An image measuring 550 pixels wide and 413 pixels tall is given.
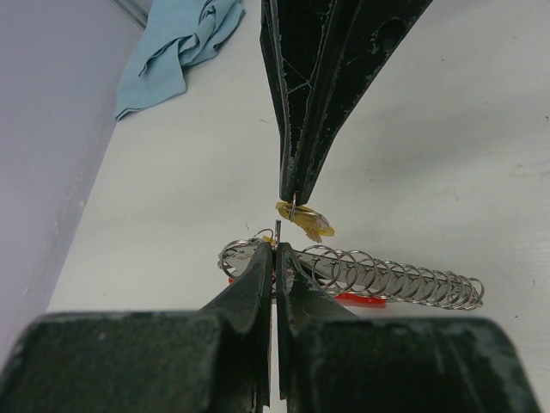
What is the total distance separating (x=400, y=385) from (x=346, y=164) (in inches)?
11.64

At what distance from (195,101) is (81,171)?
0.914ft

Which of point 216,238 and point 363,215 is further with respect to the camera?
point 216,238

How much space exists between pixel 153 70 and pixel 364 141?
0.43 meters

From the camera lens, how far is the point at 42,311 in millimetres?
526

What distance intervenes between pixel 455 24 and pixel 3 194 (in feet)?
2.13

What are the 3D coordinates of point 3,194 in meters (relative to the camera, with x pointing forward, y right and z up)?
(0.518, -0.432, 0.017)

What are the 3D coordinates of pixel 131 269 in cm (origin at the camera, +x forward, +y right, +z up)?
(44.1, -19.7, -8.4)

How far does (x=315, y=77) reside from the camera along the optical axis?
0.349 feet

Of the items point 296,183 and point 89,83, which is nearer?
point 296,183

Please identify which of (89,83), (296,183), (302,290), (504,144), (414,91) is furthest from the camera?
(89,83)

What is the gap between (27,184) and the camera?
546 millimetres

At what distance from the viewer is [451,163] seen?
26.1 cm

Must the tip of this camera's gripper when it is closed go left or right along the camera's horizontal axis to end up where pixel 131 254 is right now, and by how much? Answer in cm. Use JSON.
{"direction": "left", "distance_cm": 19.9}

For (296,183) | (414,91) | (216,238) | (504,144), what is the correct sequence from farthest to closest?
1. (216,238)
2. (414,91)
3. (504,144)
4. (296,183)

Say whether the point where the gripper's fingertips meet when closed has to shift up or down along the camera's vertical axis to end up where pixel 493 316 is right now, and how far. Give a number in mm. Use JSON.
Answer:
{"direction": "down", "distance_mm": 50}

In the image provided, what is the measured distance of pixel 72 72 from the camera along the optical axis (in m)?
0.63

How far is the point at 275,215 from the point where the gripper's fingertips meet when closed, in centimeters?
19.0

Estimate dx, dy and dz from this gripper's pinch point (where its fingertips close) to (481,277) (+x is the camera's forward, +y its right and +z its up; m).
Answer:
(0.070, 0.135, -0.028)

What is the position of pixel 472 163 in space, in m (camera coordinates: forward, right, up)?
(0.252, 0.145, 0.032)

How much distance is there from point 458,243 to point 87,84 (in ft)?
2.32

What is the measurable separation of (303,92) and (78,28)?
740 mm

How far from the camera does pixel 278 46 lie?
3.95 inches

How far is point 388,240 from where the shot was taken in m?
0.26

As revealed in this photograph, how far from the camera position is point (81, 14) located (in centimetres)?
65.6

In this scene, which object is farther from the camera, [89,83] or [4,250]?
[89,83]

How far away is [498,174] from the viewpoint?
239mm
